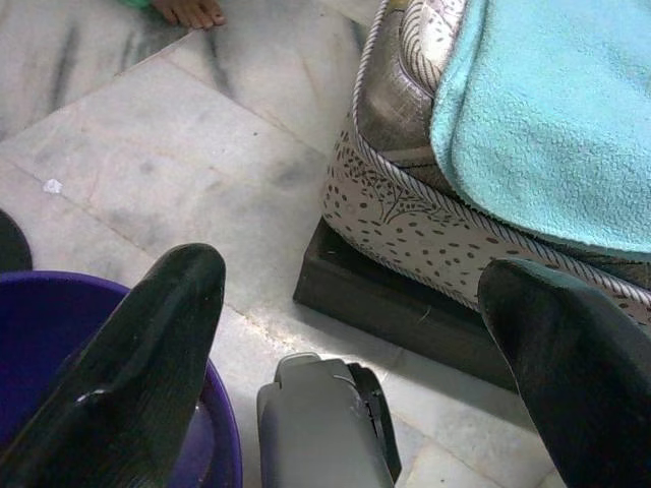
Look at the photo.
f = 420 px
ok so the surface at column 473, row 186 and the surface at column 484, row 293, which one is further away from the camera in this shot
The farther one is the surface at column 473, row 186.
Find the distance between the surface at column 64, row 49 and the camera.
The camera is 72 centimeters from the surface at column 64, row 49.
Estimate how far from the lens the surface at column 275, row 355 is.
It's about 57 centimeters away.
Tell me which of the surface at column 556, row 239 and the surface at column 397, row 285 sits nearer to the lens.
The surface at column 556, row 239 is closest.
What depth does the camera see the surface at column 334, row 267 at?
Its depth is about 43 centimeters.
